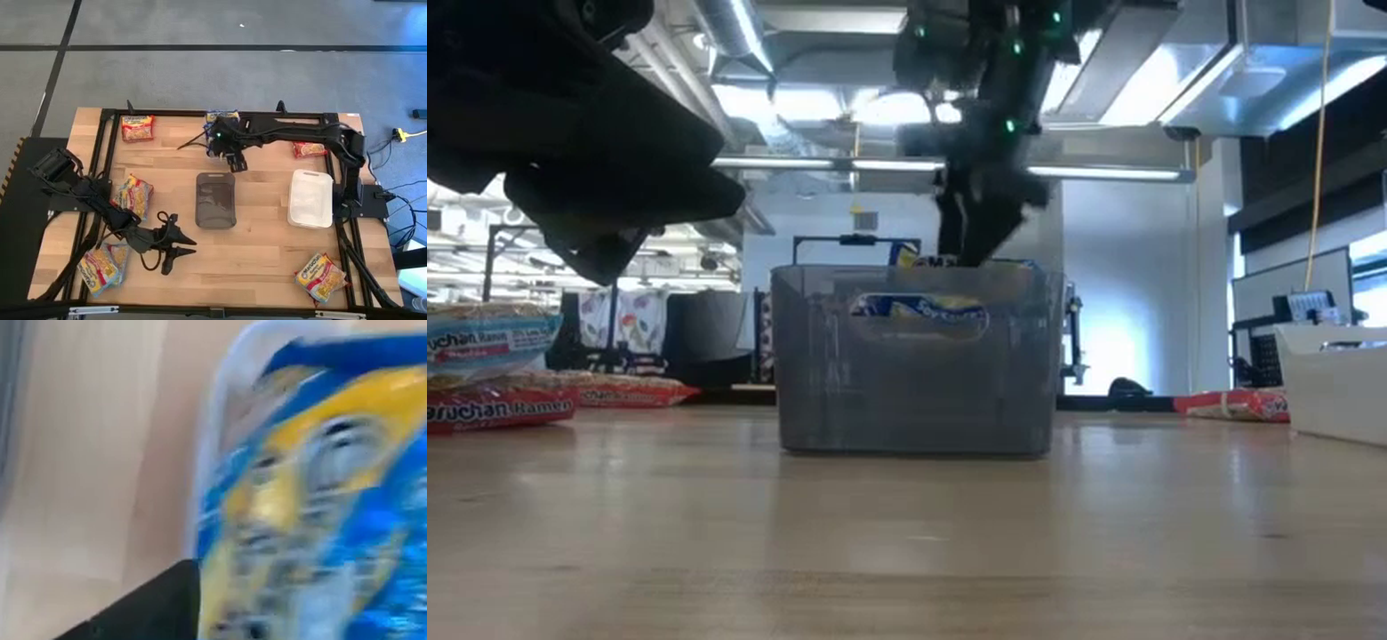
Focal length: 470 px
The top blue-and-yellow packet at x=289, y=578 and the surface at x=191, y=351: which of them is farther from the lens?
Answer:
the surface at x=191, y=351
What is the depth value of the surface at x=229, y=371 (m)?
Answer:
0.222 m
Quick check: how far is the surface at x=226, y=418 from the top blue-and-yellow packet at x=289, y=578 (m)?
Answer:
0.113 m
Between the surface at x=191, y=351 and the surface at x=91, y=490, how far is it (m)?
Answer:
0.076 m
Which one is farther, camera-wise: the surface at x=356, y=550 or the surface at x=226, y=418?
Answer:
the surface at x=226, y=418
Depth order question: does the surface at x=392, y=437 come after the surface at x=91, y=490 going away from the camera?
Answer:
no
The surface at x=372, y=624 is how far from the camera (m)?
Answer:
0.117 m
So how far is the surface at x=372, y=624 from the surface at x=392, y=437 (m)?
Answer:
0.050 m
